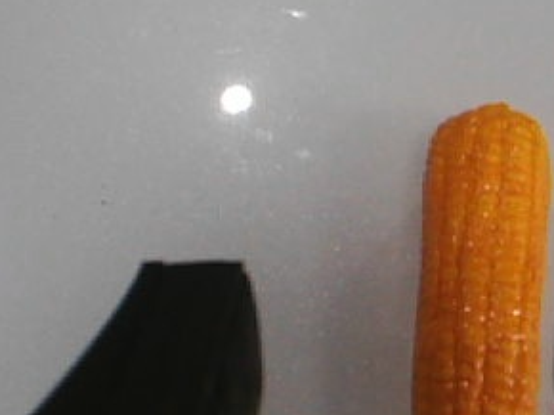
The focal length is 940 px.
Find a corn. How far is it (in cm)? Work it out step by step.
Pixel: (488, 173)
Endpoints: (416, 313), (538, 319)
Apparent size = √((538 − 416)² + (319 − 313)²) = 122 px
True size ≈ 3.8 cm
Depth = focal length × true size ÷ apparent size = 940 × 3.8 ÷ 122 = 29.3 cm
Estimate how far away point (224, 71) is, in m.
0.388
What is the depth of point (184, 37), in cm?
39.7
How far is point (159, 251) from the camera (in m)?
0.347
